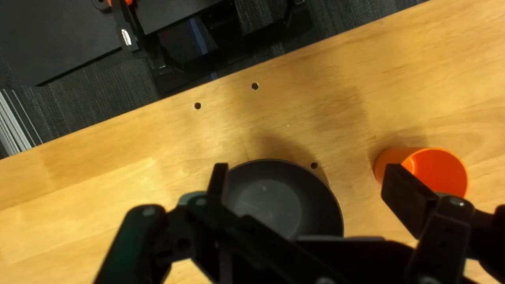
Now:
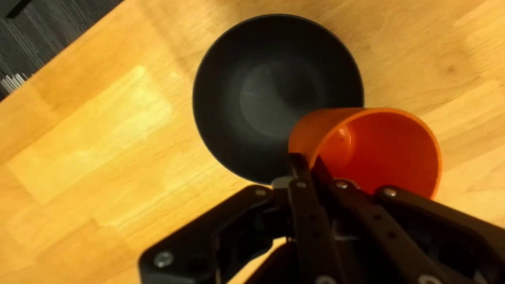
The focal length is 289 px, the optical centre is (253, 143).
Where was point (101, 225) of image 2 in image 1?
out of view
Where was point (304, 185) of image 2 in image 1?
on the gripper
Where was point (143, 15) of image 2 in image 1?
[166, 119]
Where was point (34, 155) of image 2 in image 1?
[17, 215]
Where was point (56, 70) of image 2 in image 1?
[69, 143]
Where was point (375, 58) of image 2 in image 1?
[354, 197]
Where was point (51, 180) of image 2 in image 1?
[27, 242]
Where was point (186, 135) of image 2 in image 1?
hidden
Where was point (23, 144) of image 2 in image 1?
[9, 203]
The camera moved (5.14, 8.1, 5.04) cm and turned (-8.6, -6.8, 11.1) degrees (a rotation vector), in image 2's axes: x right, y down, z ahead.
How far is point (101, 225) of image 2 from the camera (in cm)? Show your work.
Same point in image 1: out of view, so can't triangulate
Depth by eye ≈ 45.2 cm
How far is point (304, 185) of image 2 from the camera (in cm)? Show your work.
Same point in image 1: it moves with the camera, so can't triangulate
Depth by eye ≈ 12.7 cm
